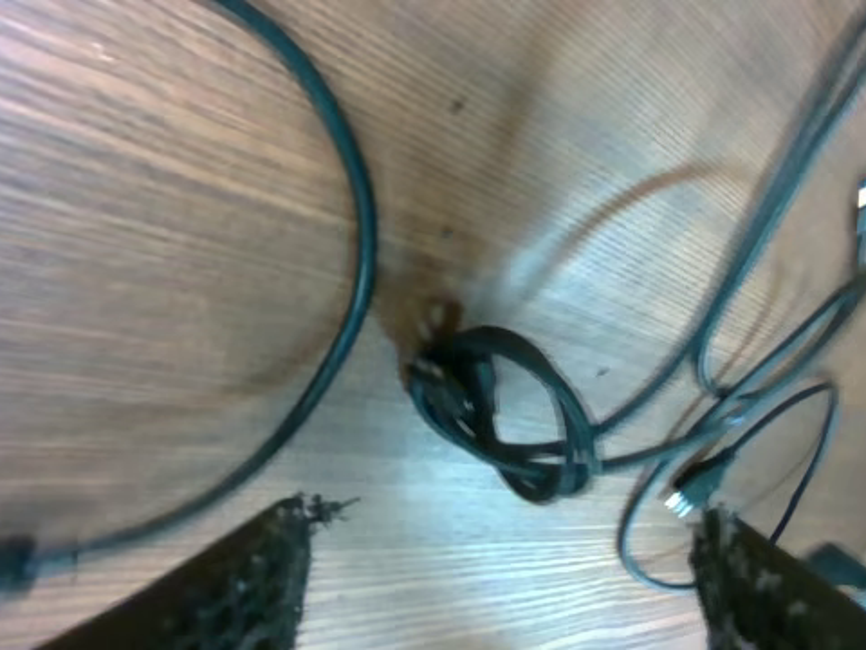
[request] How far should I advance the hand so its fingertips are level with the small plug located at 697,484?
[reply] Around 8.5 in
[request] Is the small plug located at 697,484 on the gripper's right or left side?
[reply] Right
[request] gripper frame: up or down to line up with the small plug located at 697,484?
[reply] Down
